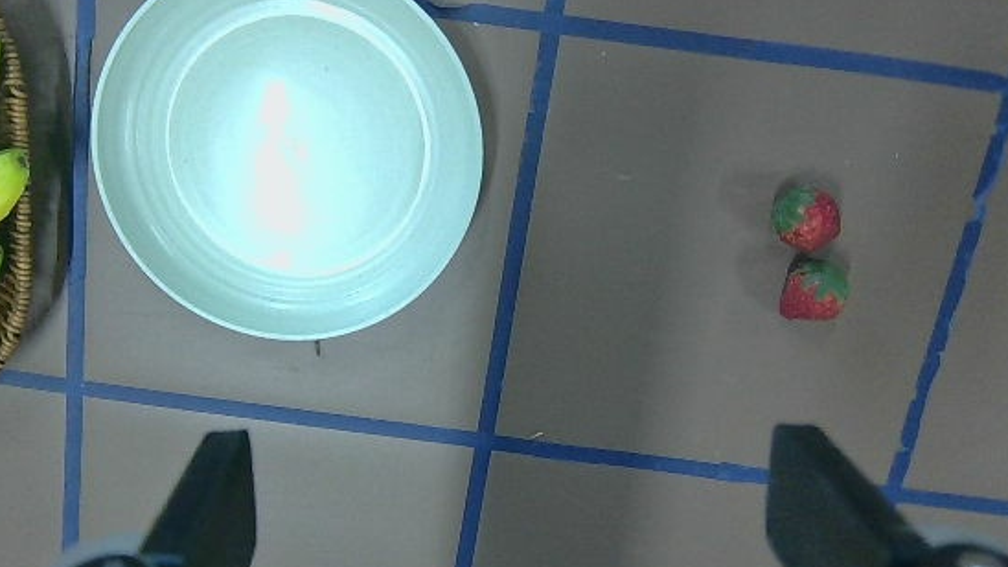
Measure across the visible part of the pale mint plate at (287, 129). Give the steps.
True size ≈ 19.4 cm
Edge pixels: (92, 143), (481, 143)
Size in the image = 481 - 92 = 389 px
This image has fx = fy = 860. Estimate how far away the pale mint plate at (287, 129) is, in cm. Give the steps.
Depth = focal length × true size / size in the image = 860 × 19.4 / 389 = 42.9 cm
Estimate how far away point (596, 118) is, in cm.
44.6
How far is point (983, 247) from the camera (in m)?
0.460
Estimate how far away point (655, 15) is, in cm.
43.2
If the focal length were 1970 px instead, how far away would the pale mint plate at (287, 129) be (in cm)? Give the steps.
Depth = focal length × true size / size in the image = 1970 × 19.4 / 389 = 98.2 cm
